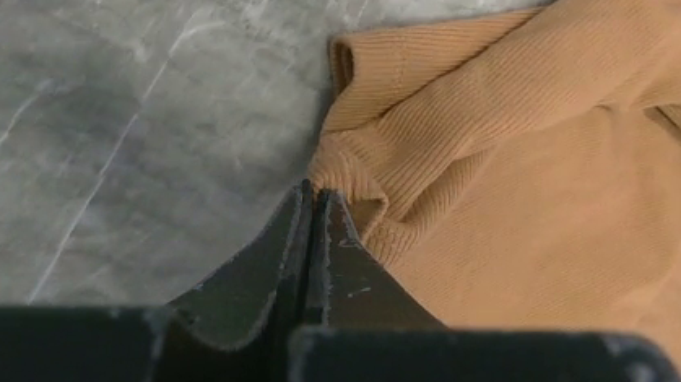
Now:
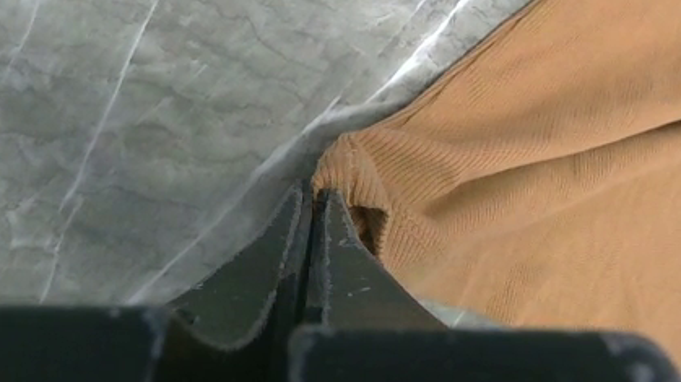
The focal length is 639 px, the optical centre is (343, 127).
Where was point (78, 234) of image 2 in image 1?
out of view
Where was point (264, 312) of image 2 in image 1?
on the gripper
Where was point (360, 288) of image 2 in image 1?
on the gripper
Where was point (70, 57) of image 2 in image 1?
[9, 233]
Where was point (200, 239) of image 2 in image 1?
out of view
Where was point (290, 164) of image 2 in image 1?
hidden
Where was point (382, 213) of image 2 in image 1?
hidden
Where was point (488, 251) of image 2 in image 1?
out of view
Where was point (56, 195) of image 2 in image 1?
out of view
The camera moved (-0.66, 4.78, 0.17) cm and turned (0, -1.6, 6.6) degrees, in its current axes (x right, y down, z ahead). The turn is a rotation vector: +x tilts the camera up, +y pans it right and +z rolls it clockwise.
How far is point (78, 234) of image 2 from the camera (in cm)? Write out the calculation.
In image 1: out of view, so can't triangulate
Depth by eye ≈ 15.3 cm
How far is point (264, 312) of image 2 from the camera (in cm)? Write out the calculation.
In image 1: it moves with the camera, so can't triangulate
Depth by eye ≈ 7.7 cm
